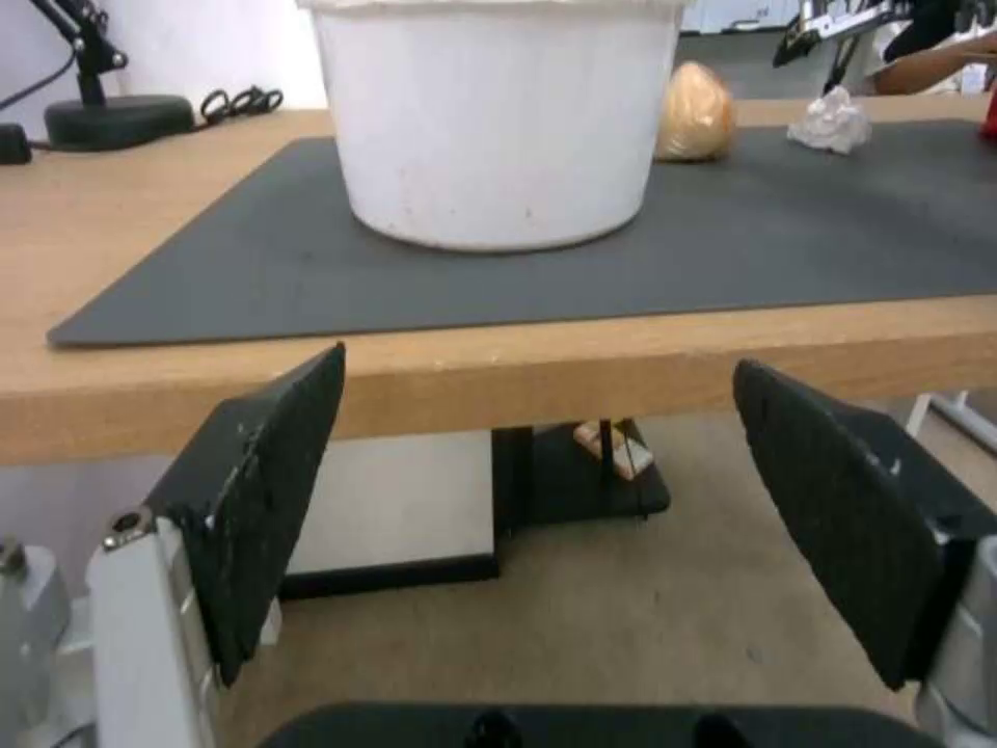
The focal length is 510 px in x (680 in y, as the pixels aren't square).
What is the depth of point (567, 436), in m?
1.39
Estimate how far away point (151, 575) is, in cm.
7.1
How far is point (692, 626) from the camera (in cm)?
104.4
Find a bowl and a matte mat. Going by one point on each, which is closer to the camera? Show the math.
Bowl: at (499, 114), depth ≈ 23.3 cm
Matte mat: at (728, 250), depth ≈ 28.4 cm
Compare the depths: 23.3 < 28.4
Closer: bowl
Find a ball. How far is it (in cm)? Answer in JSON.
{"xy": [697, 111], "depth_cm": 41.4}
